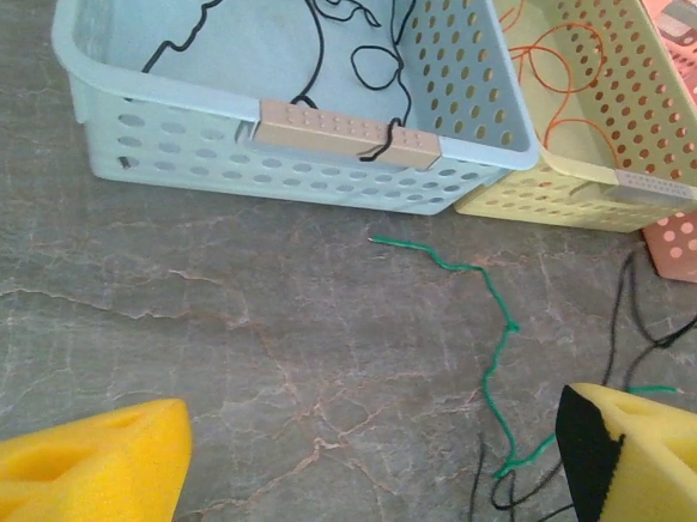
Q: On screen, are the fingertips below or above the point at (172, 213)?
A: In the camera image, the fingertips are below the point at (172, 213).
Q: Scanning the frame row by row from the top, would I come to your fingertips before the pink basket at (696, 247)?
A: No.
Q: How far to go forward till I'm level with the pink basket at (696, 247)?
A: 10.3 inches from the fingertips.
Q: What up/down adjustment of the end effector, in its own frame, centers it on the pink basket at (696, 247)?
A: It's 3.8 inches down in the gripper's frame.
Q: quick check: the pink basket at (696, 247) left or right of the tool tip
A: Looks like right.
